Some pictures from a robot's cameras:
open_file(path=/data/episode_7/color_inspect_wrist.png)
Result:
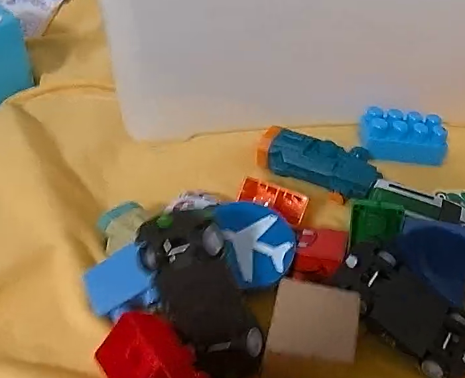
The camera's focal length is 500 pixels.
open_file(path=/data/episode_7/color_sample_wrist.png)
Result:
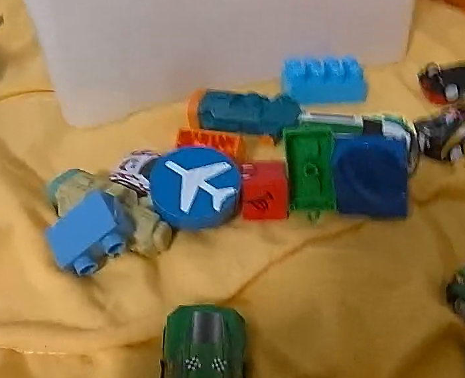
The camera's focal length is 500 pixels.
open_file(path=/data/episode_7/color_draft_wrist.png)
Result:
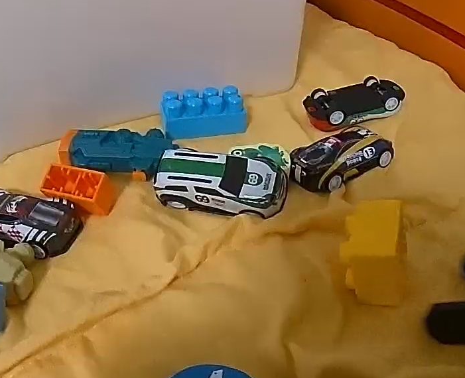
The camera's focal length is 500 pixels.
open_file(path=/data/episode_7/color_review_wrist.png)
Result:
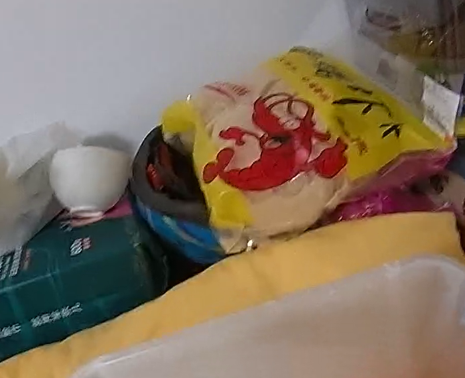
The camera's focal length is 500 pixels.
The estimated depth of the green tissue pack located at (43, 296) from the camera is 47.6 cm.
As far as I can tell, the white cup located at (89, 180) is 52.8 cm from the camera.
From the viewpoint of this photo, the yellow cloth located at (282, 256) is 45.6 cm away.
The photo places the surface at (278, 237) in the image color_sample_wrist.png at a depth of 20.2 cm.
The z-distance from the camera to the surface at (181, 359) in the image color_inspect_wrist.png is 14.8 cm.
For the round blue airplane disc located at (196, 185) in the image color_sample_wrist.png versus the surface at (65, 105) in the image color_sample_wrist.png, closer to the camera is the round blue airplane disc located at (196, 185) in the image color_sample_wrist.png.
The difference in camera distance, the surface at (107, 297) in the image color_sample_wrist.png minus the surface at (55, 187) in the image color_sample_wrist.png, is -3.3 cm.
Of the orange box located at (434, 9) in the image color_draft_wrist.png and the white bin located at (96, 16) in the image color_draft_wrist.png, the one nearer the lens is the white bin.
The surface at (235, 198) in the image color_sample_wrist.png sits 20.2 cm from the camera.
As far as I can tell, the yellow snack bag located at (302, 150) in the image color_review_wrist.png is 43.9 cm from the camera.
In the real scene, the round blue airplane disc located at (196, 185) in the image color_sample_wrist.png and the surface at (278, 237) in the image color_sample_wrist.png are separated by 4.0 cm, point to point.
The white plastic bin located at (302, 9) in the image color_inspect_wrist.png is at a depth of 22.9 cm.
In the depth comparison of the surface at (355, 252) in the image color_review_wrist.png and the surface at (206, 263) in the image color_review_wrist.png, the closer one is the surface at (355, 252) in the image color_review_wrist.png.
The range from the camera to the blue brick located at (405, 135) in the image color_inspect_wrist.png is 25.8 cm.
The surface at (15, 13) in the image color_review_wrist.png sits 53.3 cm from the camera.
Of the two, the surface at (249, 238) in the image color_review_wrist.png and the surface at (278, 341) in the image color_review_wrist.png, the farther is the surface at (249, 238) in the image color_review_wrist.png.
